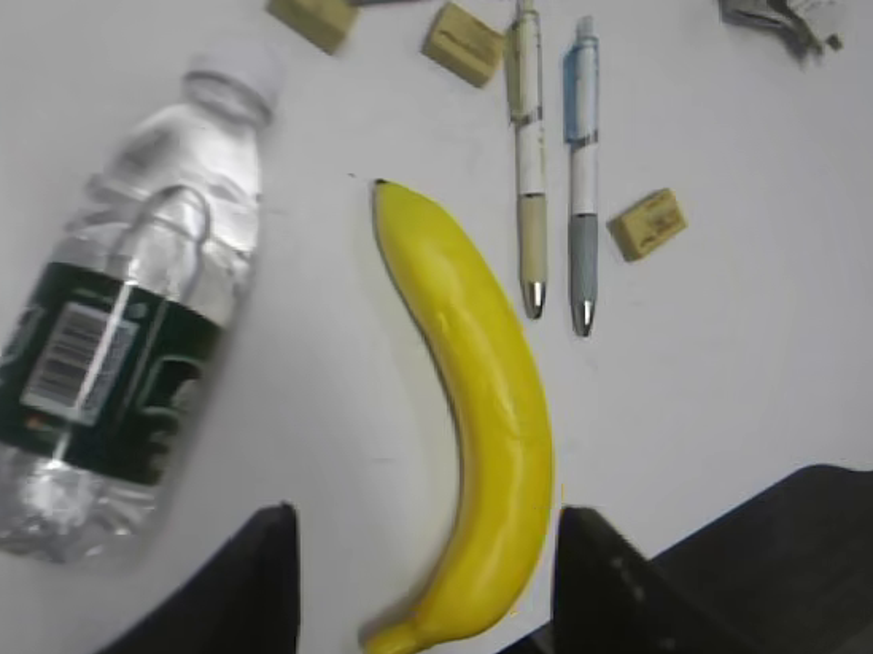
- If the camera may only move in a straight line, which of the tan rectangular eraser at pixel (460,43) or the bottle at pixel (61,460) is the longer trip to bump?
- the tan rectangular eraser
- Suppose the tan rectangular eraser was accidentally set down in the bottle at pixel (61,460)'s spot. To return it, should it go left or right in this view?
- right
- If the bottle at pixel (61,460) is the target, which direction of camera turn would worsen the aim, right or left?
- right
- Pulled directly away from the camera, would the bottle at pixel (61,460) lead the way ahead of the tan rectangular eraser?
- no
